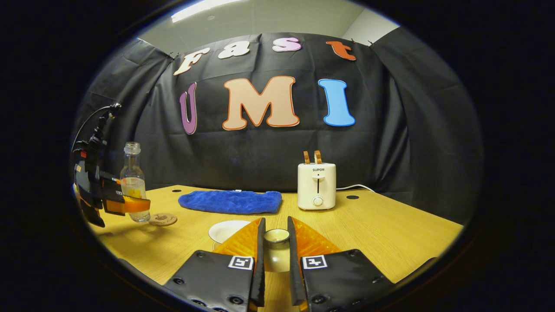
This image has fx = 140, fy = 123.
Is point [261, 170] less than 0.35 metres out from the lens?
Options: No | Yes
No

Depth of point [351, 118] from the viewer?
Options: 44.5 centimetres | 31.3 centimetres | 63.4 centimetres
63.4 centimetres

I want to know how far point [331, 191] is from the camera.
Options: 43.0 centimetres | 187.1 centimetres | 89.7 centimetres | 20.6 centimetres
43.0 centimetres

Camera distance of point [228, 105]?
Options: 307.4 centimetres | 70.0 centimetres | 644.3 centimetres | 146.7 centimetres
70.0 centimetres

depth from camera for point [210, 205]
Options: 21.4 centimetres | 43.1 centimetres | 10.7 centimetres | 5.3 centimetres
43.1 centimetres

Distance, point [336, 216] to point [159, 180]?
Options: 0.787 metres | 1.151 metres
1.151 metres

